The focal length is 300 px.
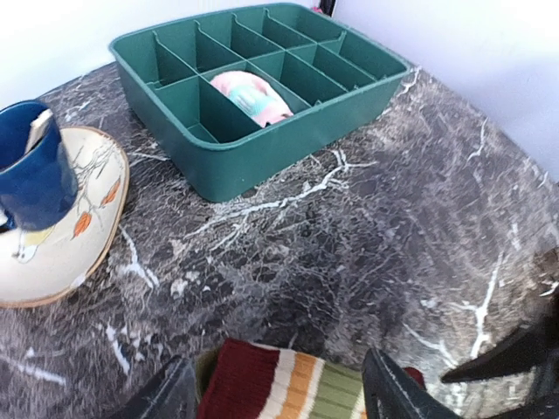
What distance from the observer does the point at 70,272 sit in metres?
0.197

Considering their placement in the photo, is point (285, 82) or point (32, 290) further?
point (285, 82)

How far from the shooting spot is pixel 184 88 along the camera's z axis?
0.272 m

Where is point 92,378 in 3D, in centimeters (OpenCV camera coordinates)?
(-13.4, 12.5, 17.1)

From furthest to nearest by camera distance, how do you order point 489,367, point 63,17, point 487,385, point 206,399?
point 63,17 → point 487,385 → point 206,399 → point 489,367

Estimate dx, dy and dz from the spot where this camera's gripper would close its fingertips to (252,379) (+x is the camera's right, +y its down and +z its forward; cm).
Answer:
(-1.5, 6.3, 9.1)

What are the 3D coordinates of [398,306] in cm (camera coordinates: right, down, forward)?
(11.2, 8.5, 24.0)

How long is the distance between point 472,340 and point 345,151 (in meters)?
0.249

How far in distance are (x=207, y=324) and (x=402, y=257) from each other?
0.188 m

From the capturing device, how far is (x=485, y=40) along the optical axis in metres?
0.443

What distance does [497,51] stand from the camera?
43.6 centimetres

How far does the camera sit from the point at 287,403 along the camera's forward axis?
0.176 m

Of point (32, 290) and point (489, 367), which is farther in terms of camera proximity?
point (32, 290)

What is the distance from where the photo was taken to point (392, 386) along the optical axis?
2.55 inches

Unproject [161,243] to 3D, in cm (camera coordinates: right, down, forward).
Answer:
(-9.5, 2.8, 24.3)

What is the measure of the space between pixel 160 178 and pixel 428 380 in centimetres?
30.9

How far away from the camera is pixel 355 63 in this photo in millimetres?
383

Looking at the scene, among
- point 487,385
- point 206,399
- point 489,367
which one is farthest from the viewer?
point 487,385

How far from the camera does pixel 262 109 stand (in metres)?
0.259

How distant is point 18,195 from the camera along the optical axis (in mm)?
169

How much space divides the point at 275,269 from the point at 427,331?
150 millimetres

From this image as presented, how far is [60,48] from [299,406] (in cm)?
52.9

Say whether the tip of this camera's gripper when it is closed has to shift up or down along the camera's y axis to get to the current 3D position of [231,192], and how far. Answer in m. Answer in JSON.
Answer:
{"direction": "up", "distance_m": 0.068}

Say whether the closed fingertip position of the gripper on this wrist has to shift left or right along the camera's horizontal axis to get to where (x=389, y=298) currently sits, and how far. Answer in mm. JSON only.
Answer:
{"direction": "right", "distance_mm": 101}

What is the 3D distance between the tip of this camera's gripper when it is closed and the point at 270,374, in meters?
0.115

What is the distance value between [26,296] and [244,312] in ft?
0.577

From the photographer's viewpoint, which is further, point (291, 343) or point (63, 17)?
point (63, 17)
